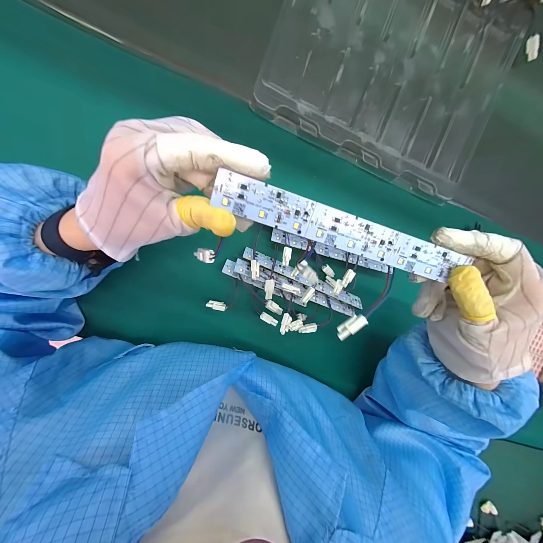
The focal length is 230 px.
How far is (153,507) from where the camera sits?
127mm

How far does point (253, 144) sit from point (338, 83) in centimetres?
13.6

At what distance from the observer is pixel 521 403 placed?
198 mm

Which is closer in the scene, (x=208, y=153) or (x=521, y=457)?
(x=208, y=153)

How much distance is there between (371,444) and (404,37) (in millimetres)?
521

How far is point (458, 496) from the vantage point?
256 mm

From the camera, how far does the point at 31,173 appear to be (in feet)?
0.587

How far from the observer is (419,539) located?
19.1cm

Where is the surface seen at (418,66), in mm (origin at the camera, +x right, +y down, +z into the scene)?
(206, -288, 320)

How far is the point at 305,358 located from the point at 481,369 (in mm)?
213

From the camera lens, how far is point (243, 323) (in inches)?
13.68

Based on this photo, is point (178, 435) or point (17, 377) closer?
point (178, 435)

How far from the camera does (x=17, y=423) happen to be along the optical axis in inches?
6.11

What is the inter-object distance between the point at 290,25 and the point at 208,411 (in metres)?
0.431

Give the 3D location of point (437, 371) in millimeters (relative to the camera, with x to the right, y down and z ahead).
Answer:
(167, 101, 230)

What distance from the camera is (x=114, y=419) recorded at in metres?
0.175

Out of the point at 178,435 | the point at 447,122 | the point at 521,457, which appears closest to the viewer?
the point at 178,435

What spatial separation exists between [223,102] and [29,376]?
352 mm

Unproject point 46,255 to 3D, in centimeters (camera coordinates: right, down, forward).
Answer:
(-18.0, -1.3, 18.2)

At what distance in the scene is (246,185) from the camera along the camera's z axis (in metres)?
0.140

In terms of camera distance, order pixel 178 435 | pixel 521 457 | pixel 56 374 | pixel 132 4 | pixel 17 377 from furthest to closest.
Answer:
pixel 521 457 > pixel 132 4 > pixel 56 374 > pixel 17 377 > pixel 178 435

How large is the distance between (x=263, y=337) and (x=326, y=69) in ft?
1.248

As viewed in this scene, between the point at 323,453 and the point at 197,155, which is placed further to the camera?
the point at 323,453
